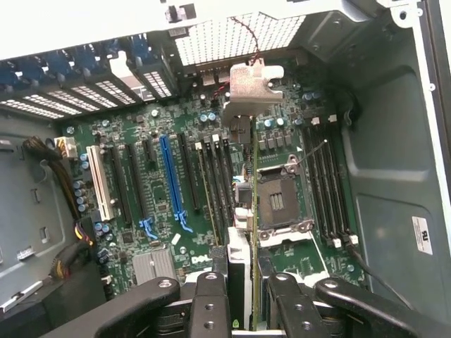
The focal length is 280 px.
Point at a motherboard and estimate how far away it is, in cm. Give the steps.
Pixel: (162, 175)
Edges: (80, 211), (346, 170)
Apparent size = sqrt((346 - 80)^2 + (211 - 170)^2) = 269 px
Actual size ≈ 31.7 cm
Depth = focal length * actual size / apparent size = 280 * 31.7 / 269 = 33.0 cm
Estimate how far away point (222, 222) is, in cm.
32.6
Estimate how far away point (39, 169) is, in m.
0.28
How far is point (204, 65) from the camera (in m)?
0.29
